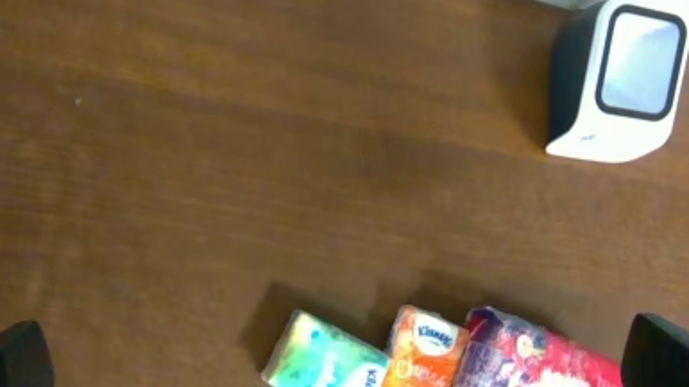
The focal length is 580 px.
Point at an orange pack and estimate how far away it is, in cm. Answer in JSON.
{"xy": [430, 341], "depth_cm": 42.4}
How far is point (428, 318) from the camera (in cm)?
42.9
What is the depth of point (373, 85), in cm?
47.8
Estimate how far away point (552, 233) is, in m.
0.496
